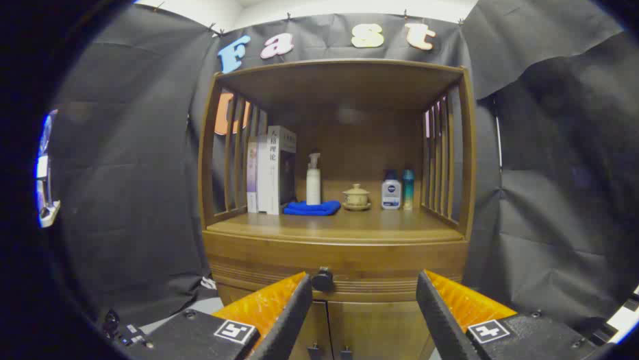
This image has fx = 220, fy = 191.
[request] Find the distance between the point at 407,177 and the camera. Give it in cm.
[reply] 69.0
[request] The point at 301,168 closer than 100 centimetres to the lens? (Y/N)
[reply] Y.
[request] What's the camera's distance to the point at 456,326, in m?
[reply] 0.060
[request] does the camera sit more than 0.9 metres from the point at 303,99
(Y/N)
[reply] N.
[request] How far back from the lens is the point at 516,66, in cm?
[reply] 57.8
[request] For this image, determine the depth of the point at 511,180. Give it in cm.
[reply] 73.1
